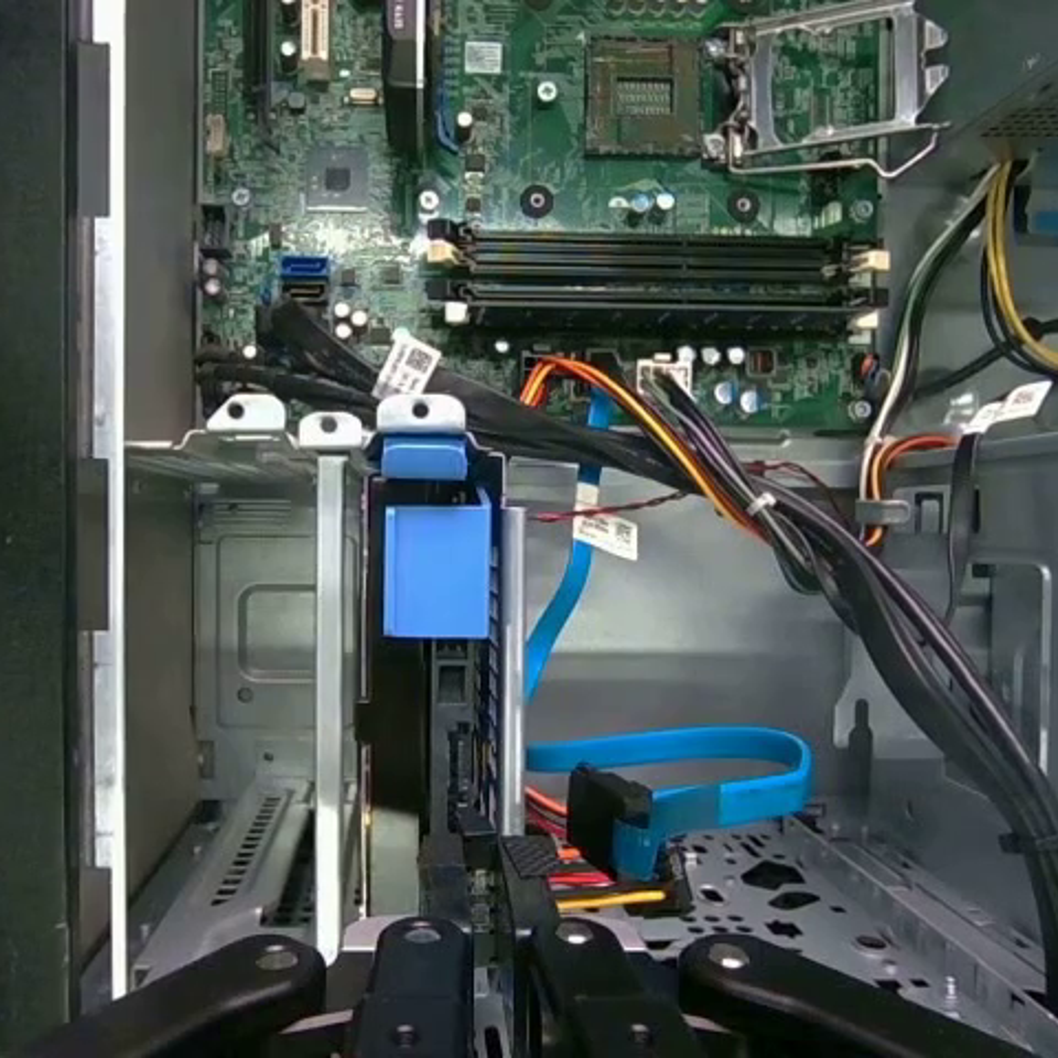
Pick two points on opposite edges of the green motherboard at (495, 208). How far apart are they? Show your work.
Real span ≈ 24.2 cm
Edges: (203, 202), (875, 217)
Span in pixels = √((875 - 203)² + (217 - 202)²) = 672 px
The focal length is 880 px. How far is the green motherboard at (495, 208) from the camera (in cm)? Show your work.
Depth = focal length × real span / span in pixels = 880 × 24.2 / 672 = 31.7 cm
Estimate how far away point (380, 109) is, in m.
0.311
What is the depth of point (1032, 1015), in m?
0.192
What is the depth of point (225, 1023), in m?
0.094
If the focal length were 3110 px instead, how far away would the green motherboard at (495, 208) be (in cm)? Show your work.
Depth = focal length × real span / span in pixels = 3110 × 24.2 / 672 = 112.0 cm
